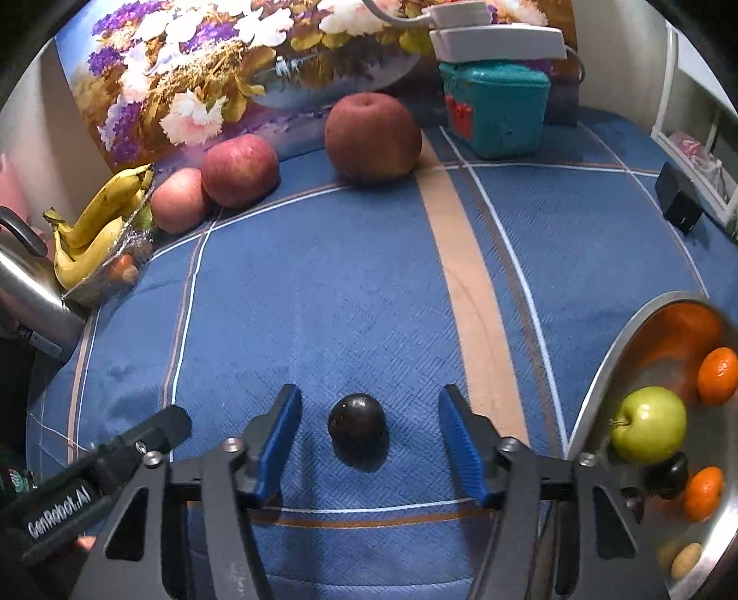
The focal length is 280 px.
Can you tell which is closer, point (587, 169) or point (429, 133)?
point (587, 169)

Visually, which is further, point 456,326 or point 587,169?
point 587,169

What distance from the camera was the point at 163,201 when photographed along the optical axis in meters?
0.21

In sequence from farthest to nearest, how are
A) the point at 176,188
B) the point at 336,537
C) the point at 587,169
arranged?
the point at 176,188
the point at 587,169
the point at 336,537

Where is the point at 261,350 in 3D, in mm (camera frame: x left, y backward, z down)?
(65, -164, 20)

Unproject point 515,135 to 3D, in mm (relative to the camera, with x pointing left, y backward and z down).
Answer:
(-126, -180, -155)

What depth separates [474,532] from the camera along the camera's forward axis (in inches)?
3.82

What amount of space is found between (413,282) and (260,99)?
0.805ft

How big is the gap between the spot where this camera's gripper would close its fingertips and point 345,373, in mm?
23

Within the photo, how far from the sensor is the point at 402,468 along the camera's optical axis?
11.9cm

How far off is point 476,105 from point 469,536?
281mm

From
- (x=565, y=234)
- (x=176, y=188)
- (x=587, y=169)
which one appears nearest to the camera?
(x=565, y=234)

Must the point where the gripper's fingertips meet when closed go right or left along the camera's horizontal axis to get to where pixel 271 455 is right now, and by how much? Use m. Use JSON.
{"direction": "left", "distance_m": 0.031}

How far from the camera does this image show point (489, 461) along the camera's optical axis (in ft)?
0.23

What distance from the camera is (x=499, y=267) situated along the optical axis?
15.3 cm

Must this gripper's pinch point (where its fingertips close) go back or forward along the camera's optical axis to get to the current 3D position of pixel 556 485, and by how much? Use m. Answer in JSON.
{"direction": "back", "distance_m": 0.070}

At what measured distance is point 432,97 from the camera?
21.8 cm

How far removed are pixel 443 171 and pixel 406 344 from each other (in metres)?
0.15

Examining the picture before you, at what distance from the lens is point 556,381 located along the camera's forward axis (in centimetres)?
11.9

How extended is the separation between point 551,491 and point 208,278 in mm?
252

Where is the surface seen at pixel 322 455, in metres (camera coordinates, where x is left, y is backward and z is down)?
(0.023, -0.130, 0.070)

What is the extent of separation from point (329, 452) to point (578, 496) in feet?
0.37

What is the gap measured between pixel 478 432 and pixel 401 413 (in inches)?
2.08

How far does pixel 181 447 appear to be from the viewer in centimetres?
14.6

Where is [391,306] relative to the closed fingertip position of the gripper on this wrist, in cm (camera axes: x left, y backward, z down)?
(-1.2, -2.8, -4.2)

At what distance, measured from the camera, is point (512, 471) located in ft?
0.20

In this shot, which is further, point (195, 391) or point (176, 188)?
point (176, 188)
